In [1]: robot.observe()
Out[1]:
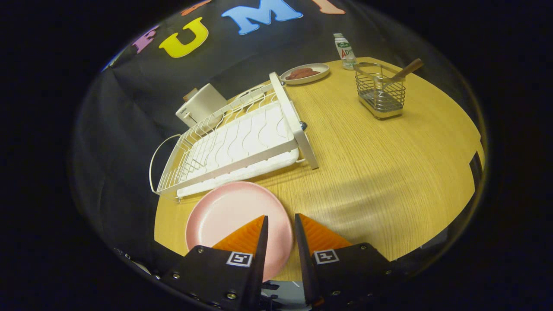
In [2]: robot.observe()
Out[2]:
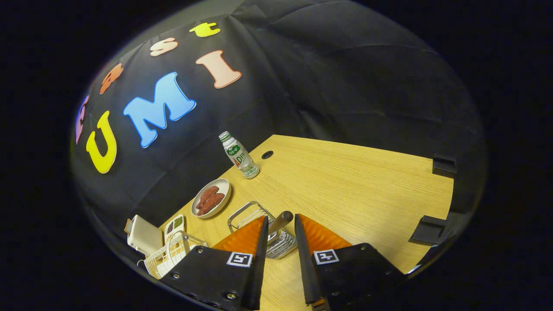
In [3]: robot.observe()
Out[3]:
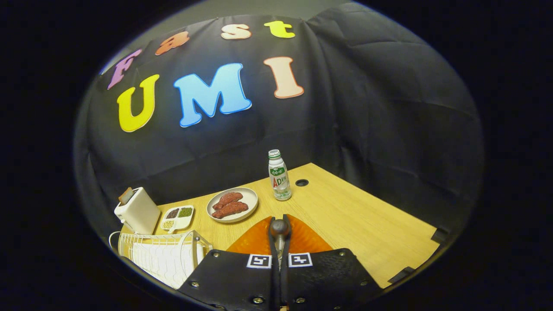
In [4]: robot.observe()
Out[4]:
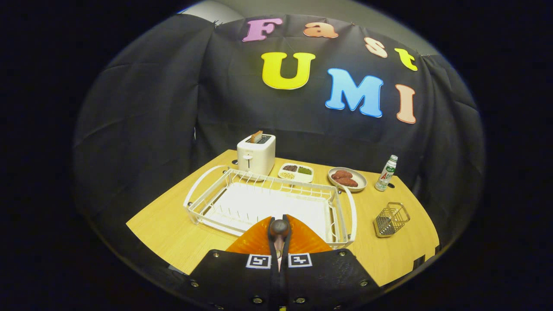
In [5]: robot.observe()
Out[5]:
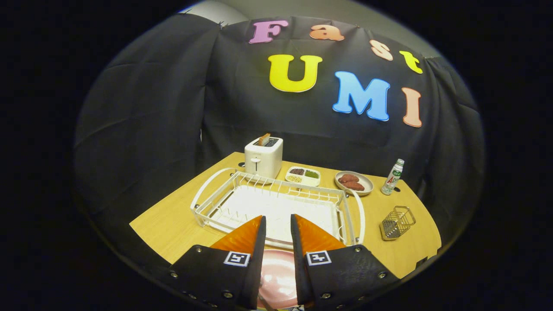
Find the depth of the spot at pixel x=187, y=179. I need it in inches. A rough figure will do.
About 34 inches.
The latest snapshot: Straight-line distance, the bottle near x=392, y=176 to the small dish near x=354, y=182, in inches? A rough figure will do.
About 8 inches.
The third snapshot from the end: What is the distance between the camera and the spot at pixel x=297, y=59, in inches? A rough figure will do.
About 24 inches.
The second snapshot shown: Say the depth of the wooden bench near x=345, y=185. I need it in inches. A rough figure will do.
About 11 inches.
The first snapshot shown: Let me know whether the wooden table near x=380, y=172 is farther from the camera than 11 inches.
No.
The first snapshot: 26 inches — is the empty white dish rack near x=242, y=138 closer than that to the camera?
Yes.
